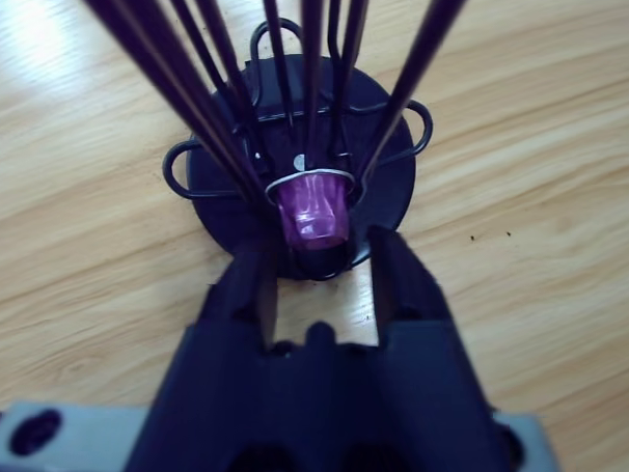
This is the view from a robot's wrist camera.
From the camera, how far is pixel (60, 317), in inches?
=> 5.9 in.
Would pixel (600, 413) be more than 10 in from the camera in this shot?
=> Nope.
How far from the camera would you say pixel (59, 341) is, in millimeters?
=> 148 mm.
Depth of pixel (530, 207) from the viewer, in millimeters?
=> 158 mm.
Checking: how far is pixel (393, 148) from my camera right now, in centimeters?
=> 15.6 cm.
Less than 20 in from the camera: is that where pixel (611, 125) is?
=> Yep.
